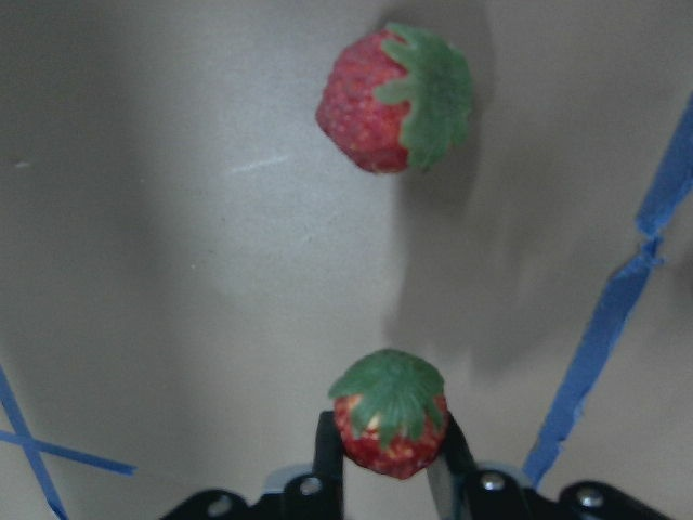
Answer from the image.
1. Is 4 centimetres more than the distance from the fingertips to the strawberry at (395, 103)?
Nope.
